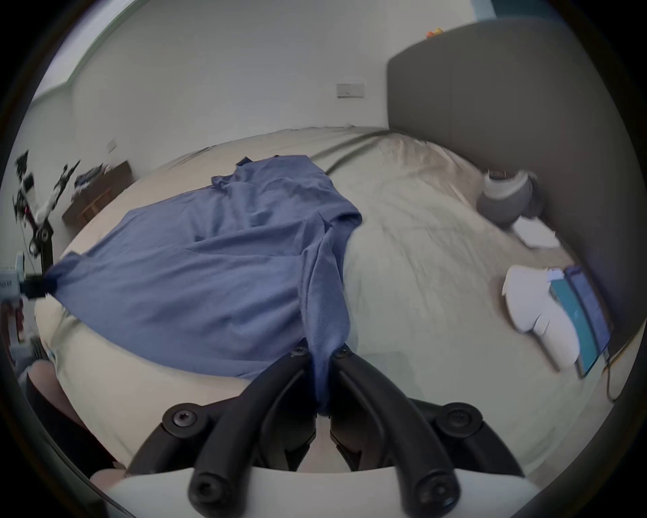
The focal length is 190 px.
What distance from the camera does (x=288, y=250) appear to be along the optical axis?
18.8 centimetres

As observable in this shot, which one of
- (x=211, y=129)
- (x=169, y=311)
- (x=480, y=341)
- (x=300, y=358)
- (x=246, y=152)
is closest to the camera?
(x=300, y=358)

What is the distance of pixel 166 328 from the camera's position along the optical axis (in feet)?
0.424

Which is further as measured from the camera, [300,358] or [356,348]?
[356,348]

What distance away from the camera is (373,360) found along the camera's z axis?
0.385 feet

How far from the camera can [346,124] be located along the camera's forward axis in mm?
1059

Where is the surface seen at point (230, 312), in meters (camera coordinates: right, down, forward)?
(-0.074, 0.042, 0.137)

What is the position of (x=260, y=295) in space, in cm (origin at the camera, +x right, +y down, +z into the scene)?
(-5.0, 2.8, 14.5)

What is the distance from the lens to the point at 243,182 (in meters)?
0.314

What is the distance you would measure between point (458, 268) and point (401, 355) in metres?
0.111

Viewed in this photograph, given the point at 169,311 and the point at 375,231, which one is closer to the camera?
the point at 169,311

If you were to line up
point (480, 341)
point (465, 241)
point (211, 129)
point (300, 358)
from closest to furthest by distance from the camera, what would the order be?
point (300, 358)
point (480, 341)
point (465, 241)
point (211, 129)

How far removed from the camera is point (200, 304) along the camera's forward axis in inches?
5.70

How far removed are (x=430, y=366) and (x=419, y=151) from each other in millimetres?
634

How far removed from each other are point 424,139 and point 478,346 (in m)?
0.855

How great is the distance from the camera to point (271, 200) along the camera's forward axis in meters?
0.266

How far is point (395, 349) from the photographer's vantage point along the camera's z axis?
4.74 inches

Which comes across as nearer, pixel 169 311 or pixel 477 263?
pixel 169 311

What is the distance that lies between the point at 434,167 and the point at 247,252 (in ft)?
1.514

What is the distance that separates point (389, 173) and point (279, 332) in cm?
34.7

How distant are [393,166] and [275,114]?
3.525 ft

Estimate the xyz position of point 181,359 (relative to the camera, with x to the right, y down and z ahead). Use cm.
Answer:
(-11.7, 8.2, 11.5)

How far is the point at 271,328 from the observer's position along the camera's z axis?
127 mm
